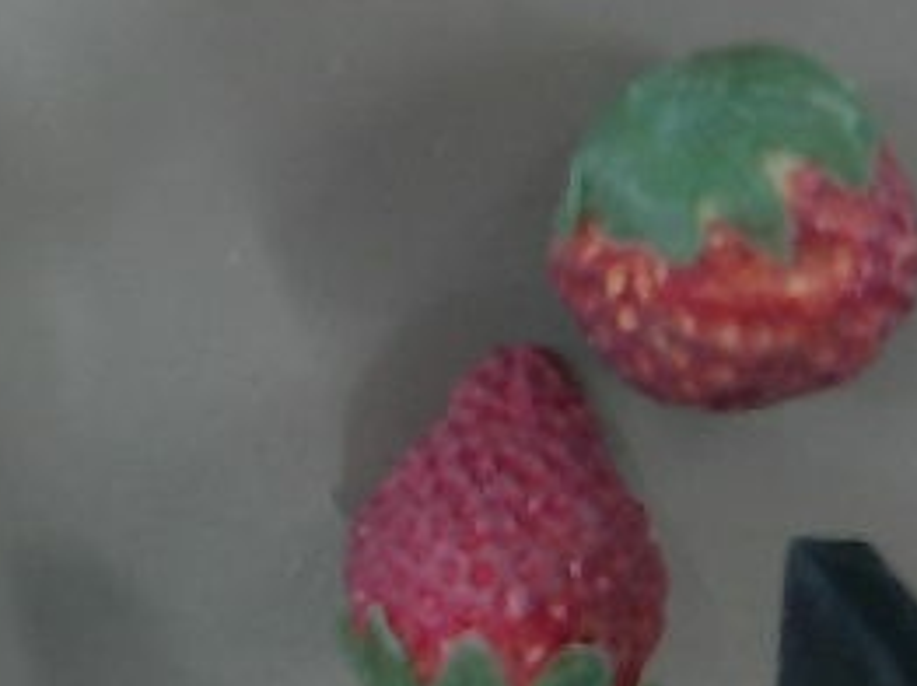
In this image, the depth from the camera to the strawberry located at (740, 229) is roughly 13 cm.
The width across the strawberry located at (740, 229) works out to 3 cm.
